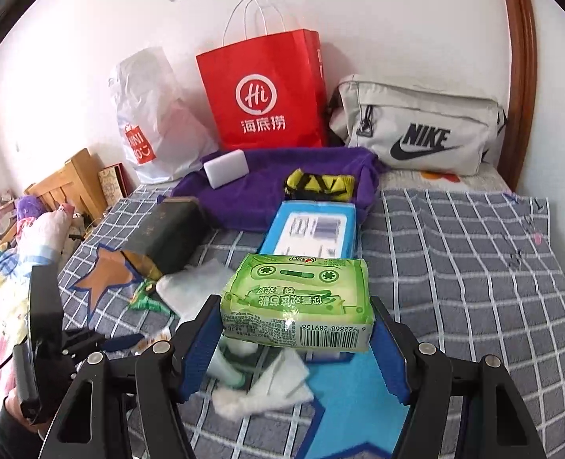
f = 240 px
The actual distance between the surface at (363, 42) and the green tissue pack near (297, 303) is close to 21.6 in.
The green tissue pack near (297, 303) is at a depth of 4.1 in.
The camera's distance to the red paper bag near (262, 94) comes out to 16.4 in.
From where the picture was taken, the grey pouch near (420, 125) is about 13.9 in away.
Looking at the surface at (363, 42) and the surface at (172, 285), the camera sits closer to the surface at (172, 285).
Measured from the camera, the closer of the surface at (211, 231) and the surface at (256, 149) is the surface at (211, 231).
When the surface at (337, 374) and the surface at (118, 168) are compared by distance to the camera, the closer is the surface at (337, 374).
